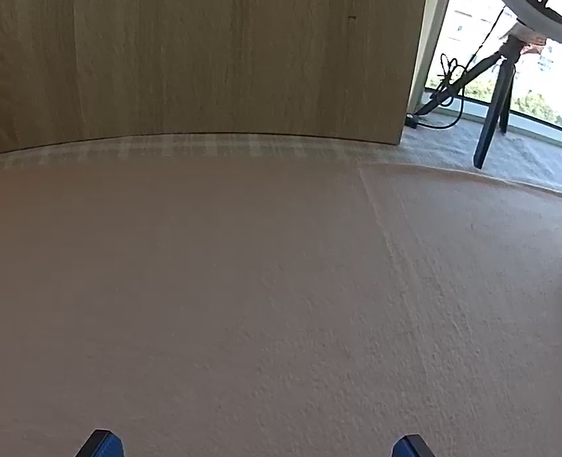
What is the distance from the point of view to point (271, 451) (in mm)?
204

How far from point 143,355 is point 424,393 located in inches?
7.41

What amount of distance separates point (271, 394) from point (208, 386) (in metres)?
0.039

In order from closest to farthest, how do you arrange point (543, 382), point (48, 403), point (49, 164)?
1. point (48, 403)
2. point (543, 382)
3. point (49, 164)

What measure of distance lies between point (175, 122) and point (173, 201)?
128 millimetres

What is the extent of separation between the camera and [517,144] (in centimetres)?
60.4

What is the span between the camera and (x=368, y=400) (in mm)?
237

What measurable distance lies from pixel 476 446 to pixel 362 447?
0.273 feet

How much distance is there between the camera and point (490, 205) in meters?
0.430

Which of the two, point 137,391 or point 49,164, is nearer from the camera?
point 137,391

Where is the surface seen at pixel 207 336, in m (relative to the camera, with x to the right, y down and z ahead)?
(-0.048, 0.070, 0.257)

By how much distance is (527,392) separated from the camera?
254 mm

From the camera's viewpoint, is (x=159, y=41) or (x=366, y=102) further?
(x=366, y=102)

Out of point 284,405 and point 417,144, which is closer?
point 284,405

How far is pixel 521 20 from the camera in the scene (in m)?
0.423

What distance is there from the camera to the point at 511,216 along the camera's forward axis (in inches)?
16.66

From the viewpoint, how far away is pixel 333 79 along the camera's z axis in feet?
1.452

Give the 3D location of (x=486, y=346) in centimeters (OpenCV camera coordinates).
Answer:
(16.3, 8.4, 28.1)

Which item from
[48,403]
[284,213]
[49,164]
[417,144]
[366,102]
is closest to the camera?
[48,403]

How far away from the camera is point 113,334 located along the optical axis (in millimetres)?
249

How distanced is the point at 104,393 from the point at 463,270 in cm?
30.6

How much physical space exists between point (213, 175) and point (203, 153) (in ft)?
0.141

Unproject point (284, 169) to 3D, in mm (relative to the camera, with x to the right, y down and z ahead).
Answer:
(4, -60, 414)
